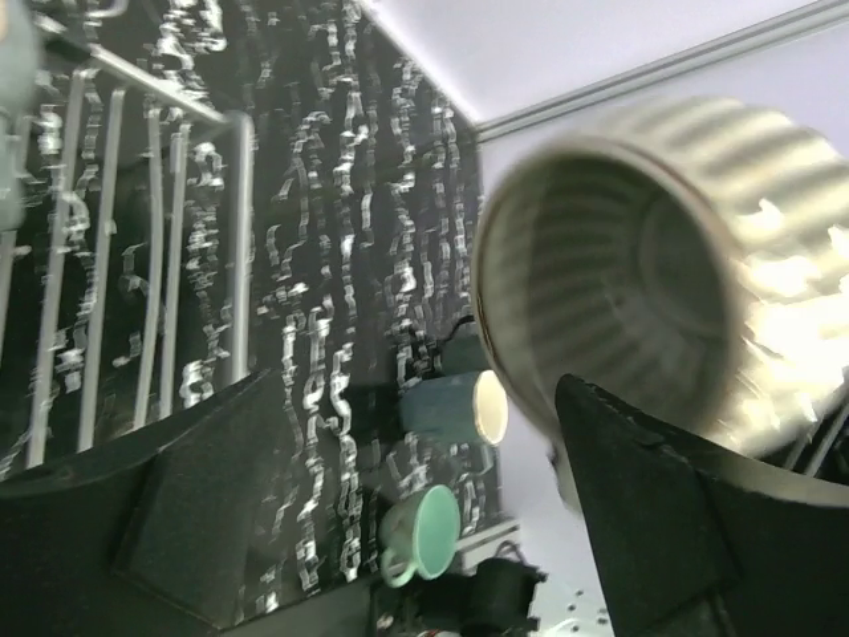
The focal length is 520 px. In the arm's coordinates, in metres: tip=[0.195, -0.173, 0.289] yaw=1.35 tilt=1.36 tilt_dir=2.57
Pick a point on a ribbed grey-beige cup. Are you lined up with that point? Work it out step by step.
Ribbed grey-beige cup: pixel (661, 258)
Spot straight below the gripper: (3, 431)
Gap right in the picture ≈ 0.059 m
Gap up in the picture ≈ 0.050 m
Picture right, in the arm's axes = (cos(yaw), sin(yaw)) = (cos(1.35), sin(1.35)) = (0.219, 0.976)
Picture up, in the arm's axes = (-sin(yaw), cos(yaw)) = (-0.976, 0.219)
Move = gap right × picture right + gap up × picture up = 0.059 × (0.219, 0.976) + 0.050 × (-0.976, 0.219) = (-0.036, 0.069) m
New position = tip + move = (0.195, -0.173) + (-0.036, 0.069) = (0.159, -0.104) m
Distance to move = √((-0.036)² + 0.069²) = 0.078 m
Lined up (within 0.02 m)? 0.078 ≥ 0.02, so no
